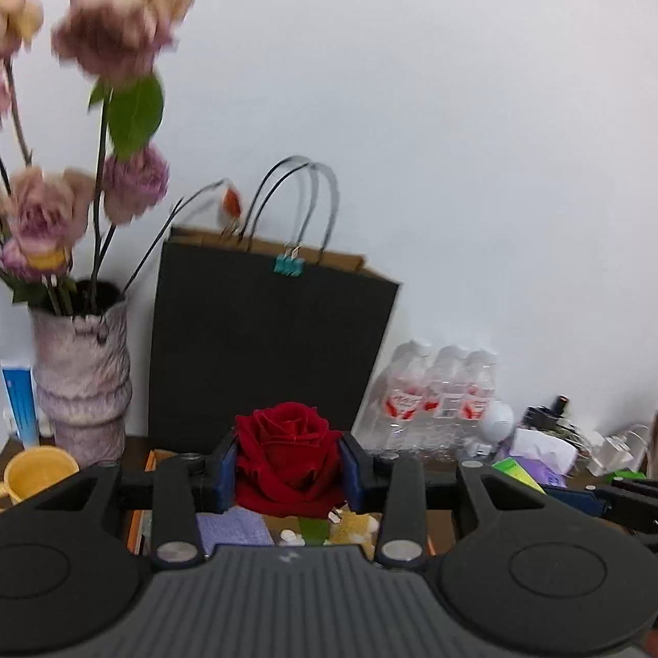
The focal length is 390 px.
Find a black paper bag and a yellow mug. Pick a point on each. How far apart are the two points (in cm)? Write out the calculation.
Black paper bag: pixel (269, 350), depth ≈ 42.1 cm
Yellow mug: pixel (30, 478), depth ≈ 37.3 cm
Gap across the image ≈ 33.7 cm
Depth gap = 42.1 - 37.3 = 4.8 cm
Distance = √(gap across the image² + depth gap²) = √(33.7² + 4.8²) = 34.0 cm
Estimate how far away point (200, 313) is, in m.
0.393
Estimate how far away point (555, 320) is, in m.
0.619
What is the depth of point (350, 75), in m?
0.400
